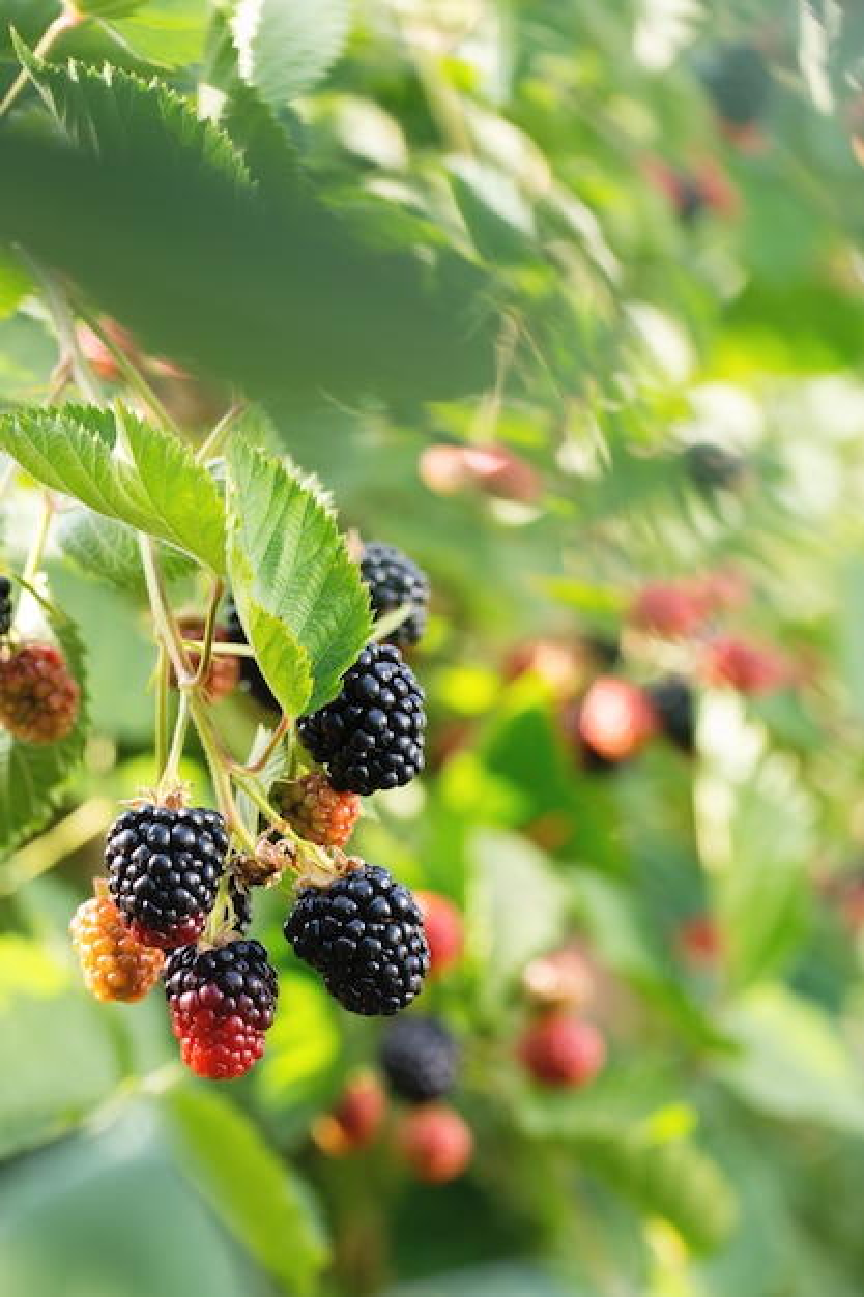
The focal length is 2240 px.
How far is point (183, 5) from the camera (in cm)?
44.5
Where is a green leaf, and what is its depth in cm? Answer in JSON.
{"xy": [293, 581], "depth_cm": 36.7}
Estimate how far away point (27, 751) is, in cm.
43.0
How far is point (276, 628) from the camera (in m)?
0.355
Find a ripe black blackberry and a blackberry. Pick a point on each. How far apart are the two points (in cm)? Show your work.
Ripe black blackberry: at (369, 724), depth ≈ 37.4 cm
Blackberry: at (361, 939), depth ≈ 37.4 cm
Offset in the image plane ≈ 3.6 cm
Depth offset = 37.4 - 37.4 = 0.0 cm
Distance = √(offset in the image plane² + depth offset²) = √(3.6² + 0.0²) = 3.6 cm
